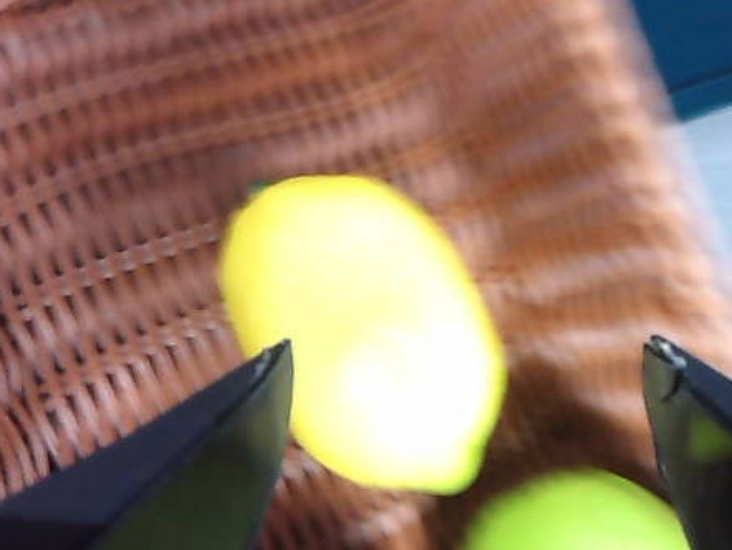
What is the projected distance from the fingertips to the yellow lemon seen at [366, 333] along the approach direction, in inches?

Roughly 1.0 inches.

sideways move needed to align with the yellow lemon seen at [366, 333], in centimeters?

For the yellow lemon seen at [366, 333]: 2.2 centimeters left.

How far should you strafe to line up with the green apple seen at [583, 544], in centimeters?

Estimate: 2.4 centimeters right.

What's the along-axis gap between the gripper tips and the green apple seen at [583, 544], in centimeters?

Approx. 1.2 centimeters.

